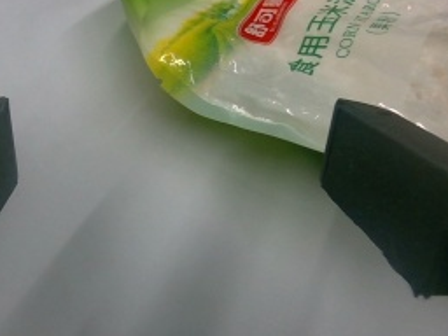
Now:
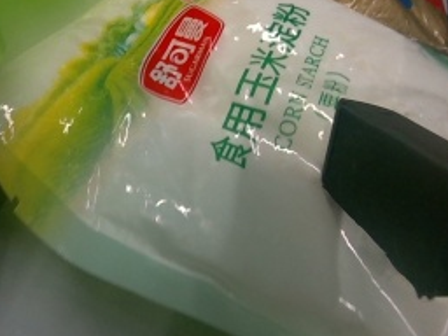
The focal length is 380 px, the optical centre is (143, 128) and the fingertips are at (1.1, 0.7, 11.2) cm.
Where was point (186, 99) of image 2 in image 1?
[271, 41]
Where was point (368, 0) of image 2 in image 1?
out of view
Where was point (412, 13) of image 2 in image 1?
out of view
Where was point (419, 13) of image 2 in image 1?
out of view
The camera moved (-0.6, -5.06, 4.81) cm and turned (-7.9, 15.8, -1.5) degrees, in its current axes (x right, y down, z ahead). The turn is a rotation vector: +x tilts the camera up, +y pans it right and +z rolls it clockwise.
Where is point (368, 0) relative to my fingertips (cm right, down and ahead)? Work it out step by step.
Match in image 1: out of view, so can't triangulate
Estimated depth ≈ 16.5 cm
Right of the camera = (x − centre x) × depth ÷ focal length = (368 − 143) × 16.5 ÷ 380 = 9.8 cm
Down from the camera = (y − centre y) × depth ÷ focal length = (0 − 128) × 16.5 ÷ 380 = -5.6 cm
Offset = (right, down, depth) − fingertips = (9.8, -5.6, 16.5) − (1.1, 0.7, 11.2) = (8.7, -6.3, 5.3) cm
Between the fingers? no
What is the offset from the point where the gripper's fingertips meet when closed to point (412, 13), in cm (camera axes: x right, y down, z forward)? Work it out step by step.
Match in image 1: out of view, so can't triangulate
Estimated depth ≈ 17.0 cm
Right of the camera ≈ 12.2 cm
Down from the camera ≈ -5.2 cm
Offset = (right, down, depth) − fingertips = (12.2, -5.2, 17.0) − (1.1, 0.7, 11.2) = (11.1, -5.9, 5.8) cm
Between the fingers? no
